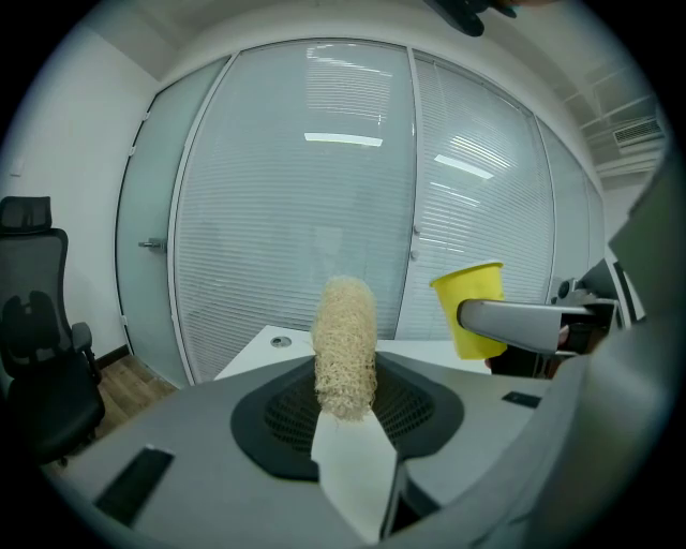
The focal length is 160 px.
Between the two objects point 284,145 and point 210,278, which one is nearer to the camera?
point 284,145

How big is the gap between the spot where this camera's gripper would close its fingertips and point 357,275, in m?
0.48

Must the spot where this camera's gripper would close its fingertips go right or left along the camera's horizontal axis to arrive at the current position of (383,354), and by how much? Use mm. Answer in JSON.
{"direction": "right", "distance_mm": 19}

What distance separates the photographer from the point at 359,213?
55.9 cm

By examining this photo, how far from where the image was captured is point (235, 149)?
51.7cm

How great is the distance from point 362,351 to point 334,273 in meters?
0.49

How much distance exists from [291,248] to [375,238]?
310 millimetres

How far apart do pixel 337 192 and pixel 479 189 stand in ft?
2.07

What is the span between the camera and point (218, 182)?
53.5 cm

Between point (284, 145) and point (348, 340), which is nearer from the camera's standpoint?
point (348, 340)

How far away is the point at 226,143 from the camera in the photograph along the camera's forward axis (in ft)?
1.68

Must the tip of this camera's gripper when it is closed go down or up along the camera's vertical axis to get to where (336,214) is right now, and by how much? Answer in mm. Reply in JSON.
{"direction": "up", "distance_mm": 255}

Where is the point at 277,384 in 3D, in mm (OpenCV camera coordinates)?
(-30, 53, 63)

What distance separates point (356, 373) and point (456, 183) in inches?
30.45

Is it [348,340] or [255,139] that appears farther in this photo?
[255,139]

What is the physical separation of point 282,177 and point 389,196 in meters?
0.41

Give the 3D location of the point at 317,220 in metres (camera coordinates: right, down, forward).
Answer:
(-0.086, -0.183, 0.561)

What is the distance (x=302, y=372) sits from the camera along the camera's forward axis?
8.0 centimetres

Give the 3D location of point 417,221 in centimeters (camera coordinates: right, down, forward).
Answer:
(27.8, -18.3, 54.6)

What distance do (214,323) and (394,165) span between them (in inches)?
39.93

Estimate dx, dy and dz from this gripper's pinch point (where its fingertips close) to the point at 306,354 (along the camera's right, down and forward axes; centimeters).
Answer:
(-10.9, 18.3, 31.4)

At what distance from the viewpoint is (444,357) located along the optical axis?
1.448 ft

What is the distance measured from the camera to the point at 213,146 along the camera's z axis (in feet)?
1.67

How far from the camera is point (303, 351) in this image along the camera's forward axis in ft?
1.44

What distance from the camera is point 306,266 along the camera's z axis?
1.908ft
